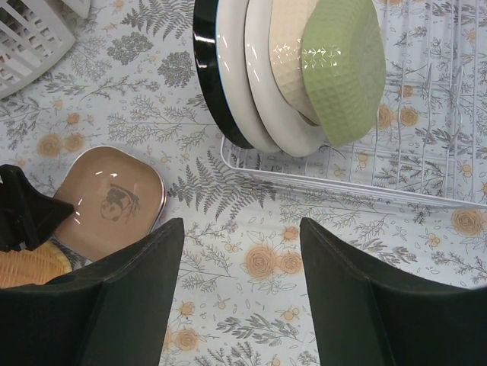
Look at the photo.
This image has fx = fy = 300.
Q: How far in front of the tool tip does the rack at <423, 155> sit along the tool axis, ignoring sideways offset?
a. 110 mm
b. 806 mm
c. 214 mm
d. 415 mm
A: c.
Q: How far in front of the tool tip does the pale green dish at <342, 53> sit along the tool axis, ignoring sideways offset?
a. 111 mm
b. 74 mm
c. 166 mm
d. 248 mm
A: c.
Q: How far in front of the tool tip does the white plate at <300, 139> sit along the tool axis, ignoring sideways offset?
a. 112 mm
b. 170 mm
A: b.
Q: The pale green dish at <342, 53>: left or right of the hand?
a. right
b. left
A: a.
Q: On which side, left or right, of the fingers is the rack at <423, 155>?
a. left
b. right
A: b.
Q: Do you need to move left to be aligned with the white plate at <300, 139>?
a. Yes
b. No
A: b.
